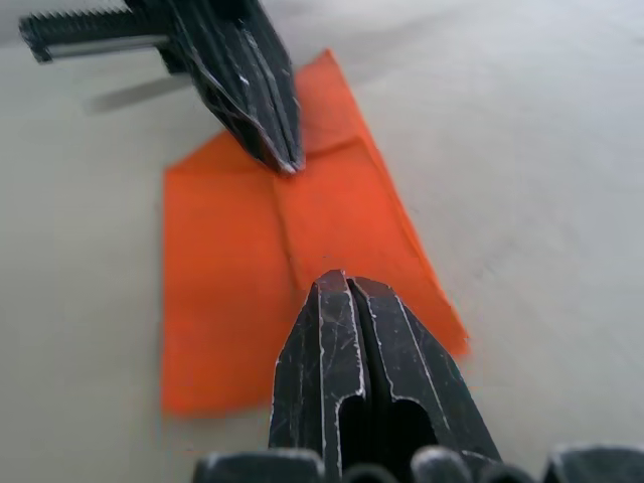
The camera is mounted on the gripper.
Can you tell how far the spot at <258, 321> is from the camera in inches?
4.0 inches
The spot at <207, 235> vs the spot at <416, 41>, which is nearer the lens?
the spot at <207, 235>
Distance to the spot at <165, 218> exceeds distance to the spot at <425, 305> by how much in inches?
1.0 inches
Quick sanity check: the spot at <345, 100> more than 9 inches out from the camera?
no
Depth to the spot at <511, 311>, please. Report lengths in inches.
4.1 inches
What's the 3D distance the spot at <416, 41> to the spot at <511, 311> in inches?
5.2 inches
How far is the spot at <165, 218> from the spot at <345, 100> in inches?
3.2 inches
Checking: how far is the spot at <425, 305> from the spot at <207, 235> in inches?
2.7 inches
